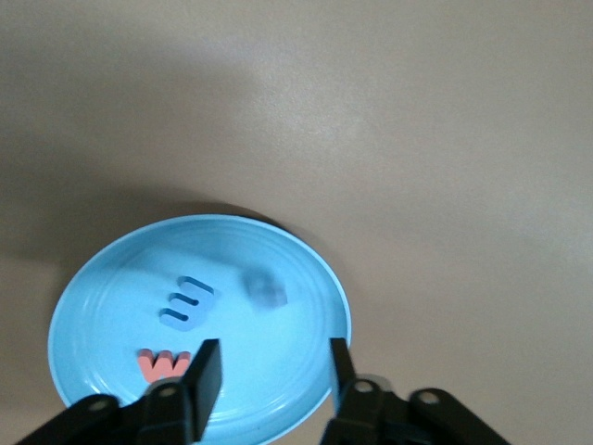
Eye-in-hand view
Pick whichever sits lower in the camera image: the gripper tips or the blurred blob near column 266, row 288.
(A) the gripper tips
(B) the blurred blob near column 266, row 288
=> A
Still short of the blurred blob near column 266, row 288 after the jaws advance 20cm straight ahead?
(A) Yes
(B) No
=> B
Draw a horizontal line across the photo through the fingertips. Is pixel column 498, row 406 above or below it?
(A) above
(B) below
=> B
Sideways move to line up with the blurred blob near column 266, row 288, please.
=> 11mm left
